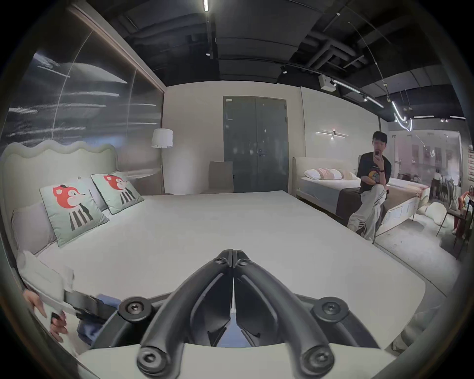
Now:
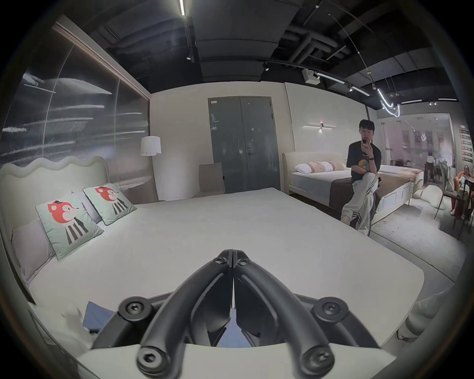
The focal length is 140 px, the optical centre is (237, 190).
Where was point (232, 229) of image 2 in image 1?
[243, 229]
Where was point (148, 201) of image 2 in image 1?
[155, 193]
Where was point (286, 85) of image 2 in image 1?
[301, 90]
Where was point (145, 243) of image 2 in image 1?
[152, 236]
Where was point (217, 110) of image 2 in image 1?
[232, 108]
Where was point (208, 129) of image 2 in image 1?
[221, 127]
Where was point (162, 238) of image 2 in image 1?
[171, 232]
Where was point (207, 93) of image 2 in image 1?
[223, 91]
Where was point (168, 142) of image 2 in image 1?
[180, 137]
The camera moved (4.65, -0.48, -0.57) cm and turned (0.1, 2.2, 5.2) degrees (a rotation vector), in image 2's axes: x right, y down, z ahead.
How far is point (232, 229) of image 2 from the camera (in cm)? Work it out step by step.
Same point in image 1: (243, 229)
Lens distortion: small
Without the rotation = (243, 229) rotated by (-0.1, -2.2, -5.2) degrees = (241, 229)
Disparity in x = 241 - 232 = 9 px, too small to triangulate
Depth ≈ 65.3 cm
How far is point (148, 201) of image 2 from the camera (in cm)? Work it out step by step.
Same point in image 1: (155, 193)
Lens distortion: too large to triangulate
Depth ≈ 230.6 cm
